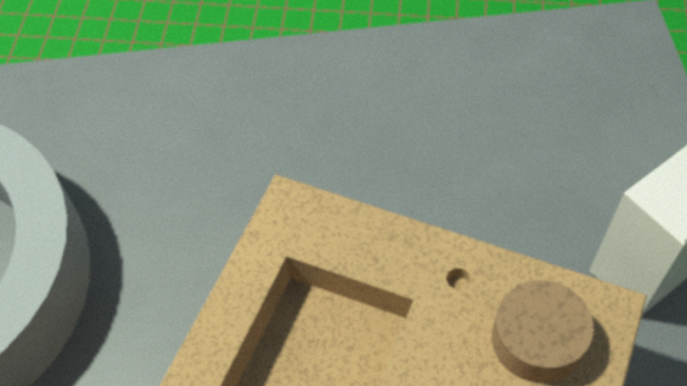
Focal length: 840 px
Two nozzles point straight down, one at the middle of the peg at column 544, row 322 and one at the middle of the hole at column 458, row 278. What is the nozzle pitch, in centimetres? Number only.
3
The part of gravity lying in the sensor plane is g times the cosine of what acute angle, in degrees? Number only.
56
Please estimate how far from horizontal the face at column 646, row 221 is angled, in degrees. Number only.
89
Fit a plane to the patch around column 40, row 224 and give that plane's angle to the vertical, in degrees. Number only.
90
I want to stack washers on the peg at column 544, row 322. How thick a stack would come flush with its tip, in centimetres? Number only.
1
